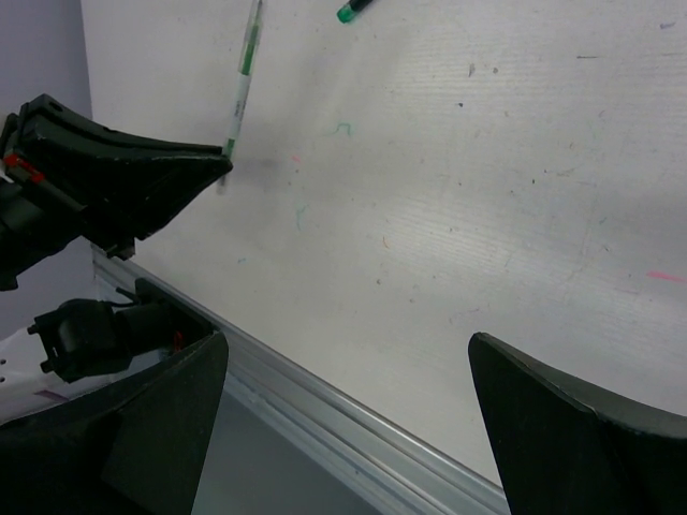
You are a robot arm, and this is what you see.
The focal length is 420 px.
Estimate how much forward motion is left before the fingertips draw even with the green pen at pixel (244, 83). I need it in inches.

7.4 inches.

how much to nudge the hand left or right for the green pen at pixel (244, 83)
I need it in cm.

7.1 centimetres to the left.

